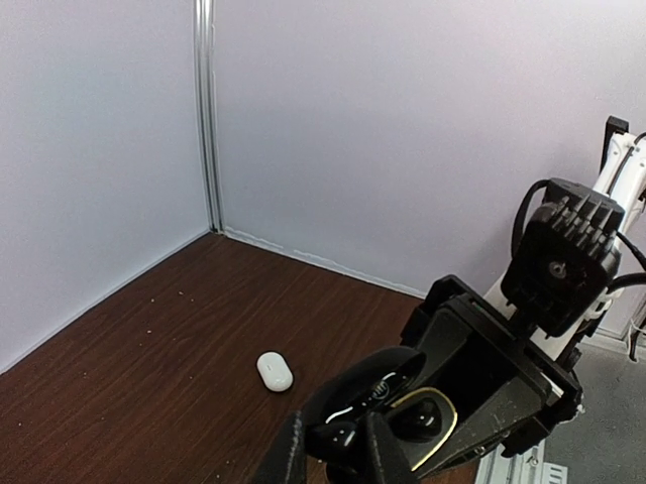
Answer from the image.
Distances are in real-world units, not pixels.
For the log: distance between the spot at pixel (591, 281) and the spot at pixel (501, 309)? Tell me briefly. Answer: Somewhere around 103 mm.
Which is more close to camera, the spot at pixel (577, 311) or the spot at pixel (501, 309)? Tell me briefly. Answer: The spot at pixel (577, 311).
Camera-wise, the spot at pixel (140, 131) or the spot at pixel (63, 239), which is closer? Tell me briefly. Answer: The spot at pixel (63, 239), by the look of it.
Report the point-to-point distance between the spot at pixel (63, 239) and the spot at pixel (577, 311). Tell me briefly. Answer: 710 mm or so.
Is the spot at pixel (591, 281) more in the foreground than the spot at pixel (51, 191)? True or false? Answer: True.
